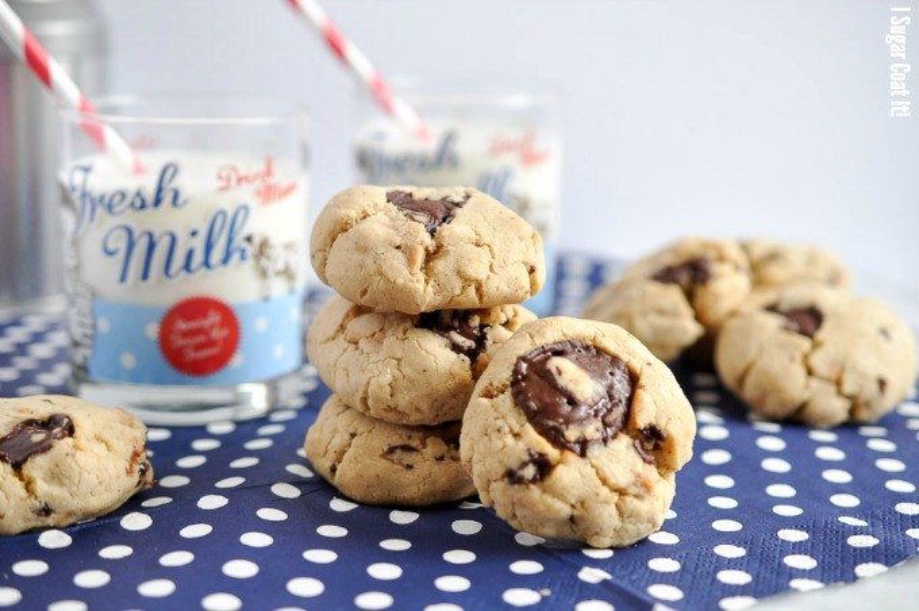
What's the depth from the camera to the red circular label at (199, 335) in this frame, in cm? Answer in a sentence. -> Along the camera's viewing axis, the red circular label at (199, 335) is 50.1 cm out.
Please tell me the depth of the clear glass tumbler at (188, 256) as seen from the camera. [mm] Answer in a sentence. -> The depth of the clear glass tumbler at (188, 256) is 493 mm.
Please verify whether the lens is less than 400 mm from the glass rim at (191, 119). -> no
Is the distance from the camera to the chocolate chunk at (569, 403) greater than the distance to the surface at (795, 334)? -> no
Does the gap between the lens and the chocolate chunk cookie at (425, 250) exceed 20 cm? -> yes
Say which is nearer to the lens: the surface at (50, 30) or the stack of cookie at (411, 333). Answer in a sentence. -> Comparing how far the surface at (50, 30) and the stack of cookie at (411, 333) are from the camera, the nearer is the stack of cookie at (411, 333).
